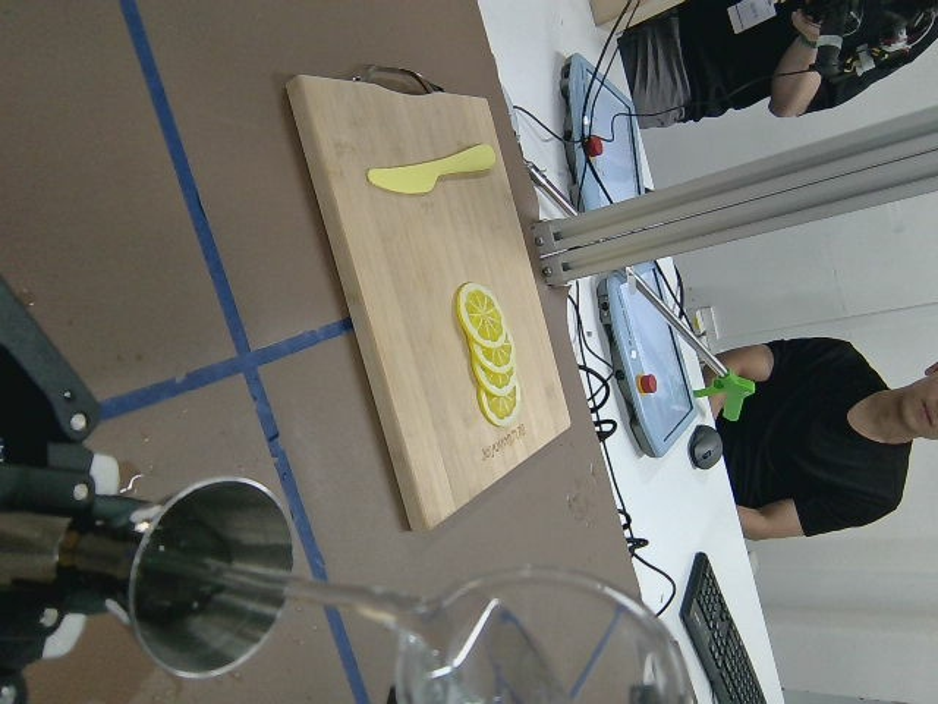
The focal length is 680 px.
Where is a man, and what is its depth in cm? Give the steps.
Location: (815, 448)
Edge pixels: (820, 340), (836, 530)
Apparent size = √((836 - 820)² + (530 - 340)²) = 191 px
True size ≈ 45.6 cm
Distance from the camera = focal length · true size / apparent size = 680 · 45.6 / 191 = 162.3 cm
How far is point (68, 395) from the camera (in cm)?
19.5
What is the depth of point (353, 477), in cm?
46.2
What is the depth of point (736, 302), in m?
2.473
